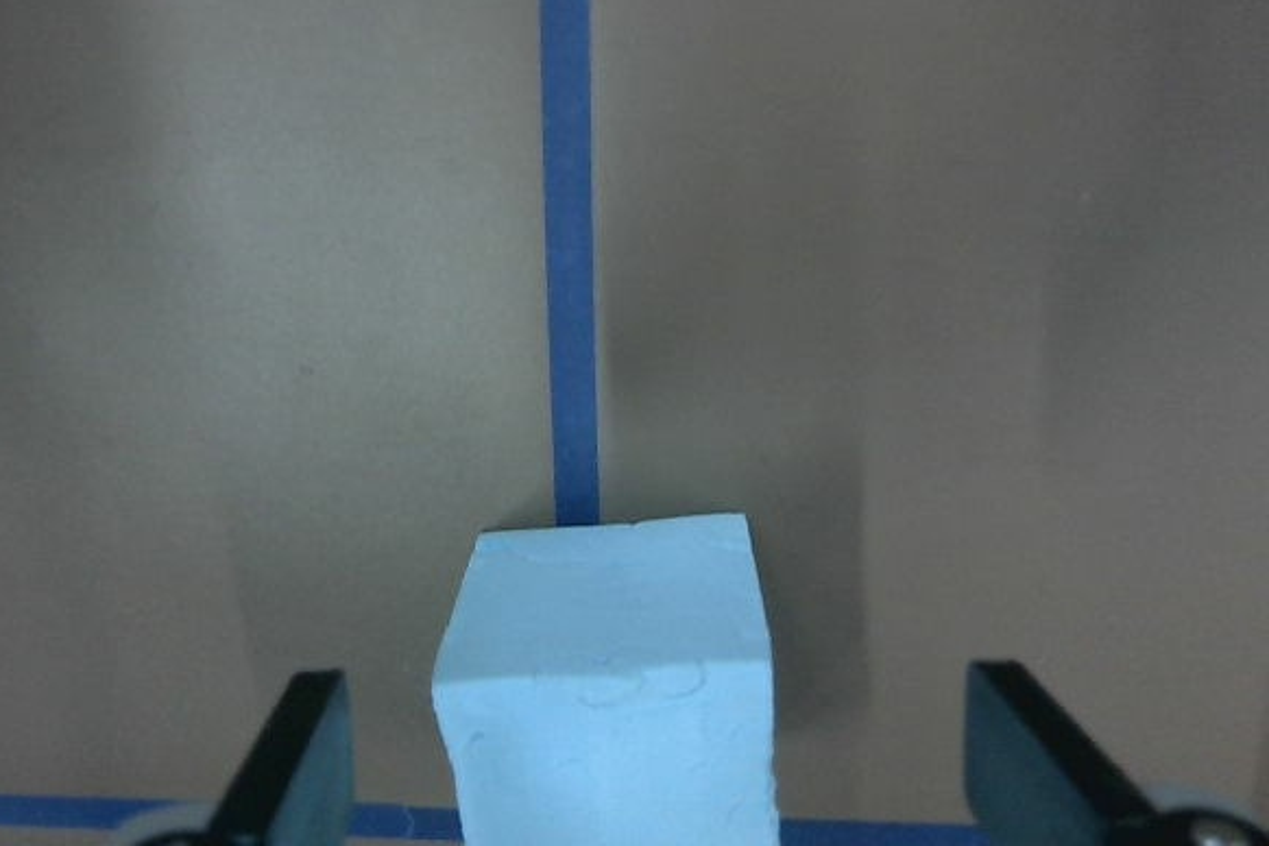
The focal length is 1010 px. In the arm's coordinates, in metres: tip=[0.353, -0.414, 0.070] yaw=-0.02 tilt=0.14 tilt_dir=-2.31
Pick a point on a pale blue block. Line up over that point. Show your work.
Pale blue block: at (602, 692)
Spot straight below the gripper: (656, 561)
Error right in the picture ≈ -0.010 m
Error up in the picture ≈ -0.012 m
Picture right, in the arm's axes = (cos(yaw), sin(yaw)) = (cos(-0.02), sin(-0.02)) = (1.000, -0.020)
Picture up, in the arm's axes = (-sin(yaw), cos(yaw)) = (0.020, 1.000)
Move = error right × picture right + error up × picture up = -0.010 × (1.000, -0.020) + (-0.012) × (0.020, 1.000) = (-0.010, -0.012) m
Goal = tip + move = (0.353, -0.414) + (-0.010, -0.012) = (0.343, -0.426) m
Distance to move = √((-0.010)² + (-0.012)²) = 0.016 m
Lined up before moving (within 0.02 m)? 0.016 < 0.02, so yes
